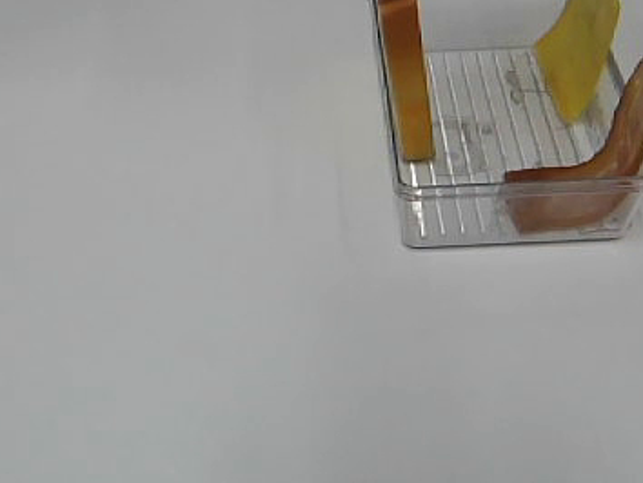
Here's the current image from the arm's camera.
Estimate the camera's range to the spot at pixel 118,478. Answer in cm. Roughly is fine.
39
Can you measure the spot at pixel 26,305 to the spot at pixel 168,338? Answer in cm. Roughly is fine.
8
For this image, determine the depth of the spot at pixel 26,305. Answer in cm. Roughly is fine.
46
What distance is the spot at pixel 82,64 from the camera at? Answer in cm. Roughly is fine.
60
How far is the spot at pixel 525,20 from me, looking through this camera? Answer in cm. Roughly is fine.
59
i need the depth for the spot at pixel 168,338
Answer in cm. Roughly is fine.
44
